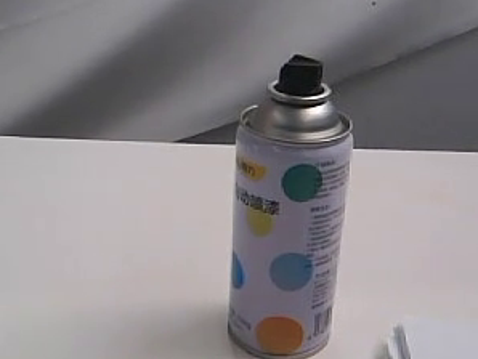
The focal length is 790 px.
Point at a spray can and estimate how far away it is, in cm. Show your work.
Location: (294, 141)
Endpoints: (235, 205), (344, 209)
Span in pixels = sqrt((344 - 235)^2 + (209 - 205)^2) = 109 px
Physical span: about 5.6 cm
Distance from the camera = focal length * physical span / span in pixels = 790 * 5.6 / 109 = 40.6 cm
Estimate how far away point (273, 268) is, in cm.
40.7
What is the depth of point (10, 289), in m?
0.486
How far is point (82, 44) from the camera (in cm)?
89.7
